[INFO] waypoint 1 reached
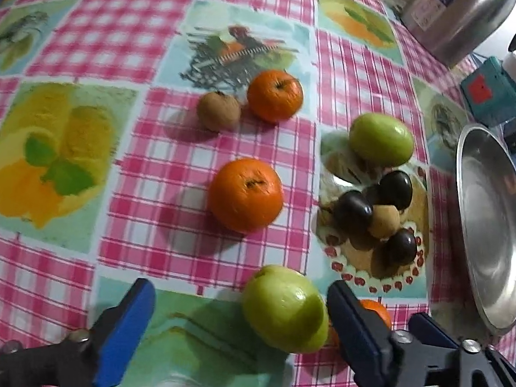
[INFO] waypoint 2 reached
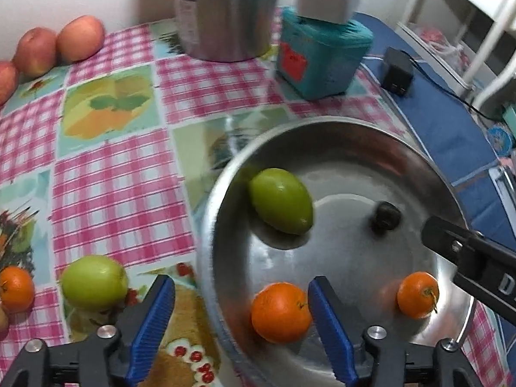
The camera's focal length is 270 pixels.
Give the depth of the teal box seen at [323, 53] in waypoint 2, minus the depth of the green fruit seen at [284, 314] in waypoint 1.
9.0 centimetres

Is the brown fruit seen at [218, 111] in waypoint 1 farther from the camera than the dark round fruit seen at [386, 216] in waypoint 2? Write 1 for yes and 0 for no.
0

